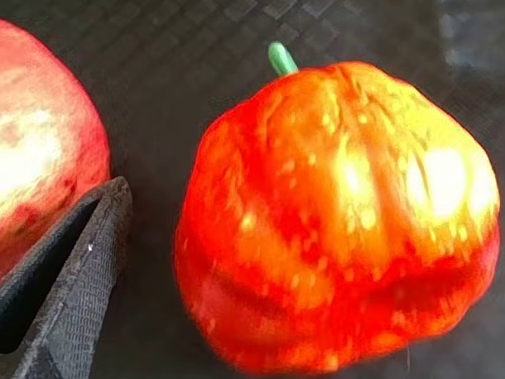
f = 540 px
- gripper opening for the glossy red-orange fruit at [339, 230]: 7.0 cm
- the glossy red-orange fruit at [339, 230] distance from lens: 9.9 cm
